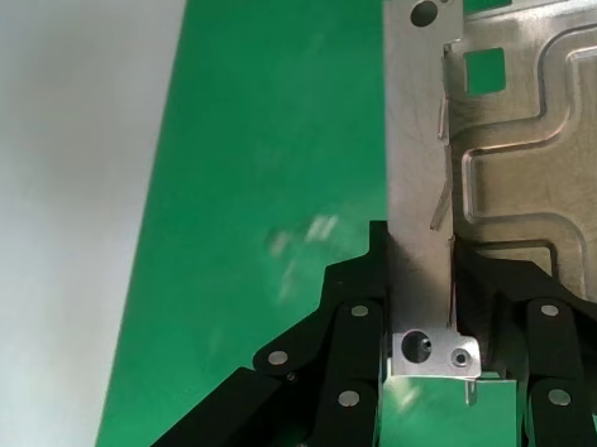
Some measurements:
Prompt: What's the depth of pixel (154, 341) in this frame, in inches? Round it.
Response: About 14 in

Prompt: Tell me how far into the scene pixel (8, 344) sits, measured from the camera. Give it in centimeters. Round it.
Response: About 38 cm

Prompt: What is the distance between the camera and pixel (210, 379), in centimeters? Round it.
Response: About 33 cm

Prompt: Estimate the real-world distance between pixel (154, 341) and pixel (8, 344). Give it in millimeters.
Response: About 107 mm

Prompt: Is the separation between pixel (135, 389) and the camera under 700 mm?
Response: Yes

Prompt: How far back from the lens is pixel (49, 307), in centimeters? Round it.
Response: About 38 cm

